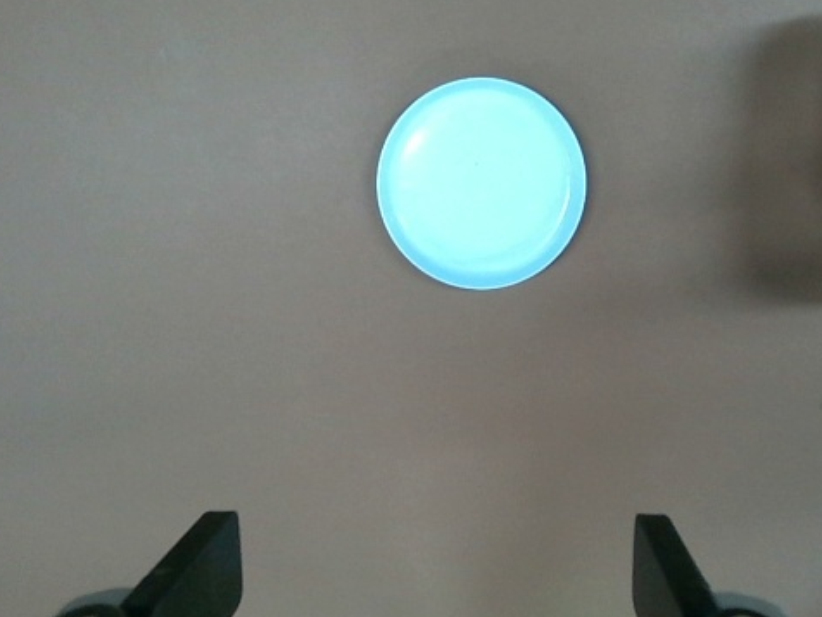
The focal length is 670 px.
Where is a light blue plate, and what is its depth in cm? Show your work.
Position in the image: (482, 184)
Endpoints: (468, 80), (494, 288)
Size in the image = sqrt((494 - 468)**2 + (288 - 80)**2) = 210 px
True size ~ 18.4 cm
Depth = focal length * true size / size in the image = 670 * 18.4 / 210 = 58.7 cm
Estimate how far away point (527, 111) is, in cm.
58.7
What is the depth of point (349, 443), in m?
0.67
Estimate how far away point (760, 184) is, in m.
0.61
